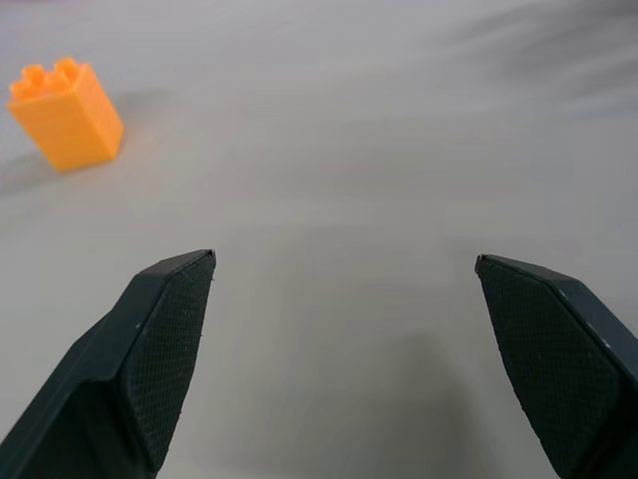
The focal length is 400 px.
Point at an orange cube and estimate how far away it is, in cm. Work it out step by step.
Position in the image: (66, 112)
Opposite edges: (29, 136), (104, 93)
Size in pixels = √((104 - 29)² + (136 - 93)²) = 86 px
True size ≈ 4.5 cm
Depth = focal length · true size / size in pixels = 400 · 4.5 / 86 = 20.9 cm
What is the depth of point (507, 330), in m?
0.086
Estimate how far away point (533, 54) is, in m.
0.223
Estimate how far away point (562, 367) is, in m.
0.068
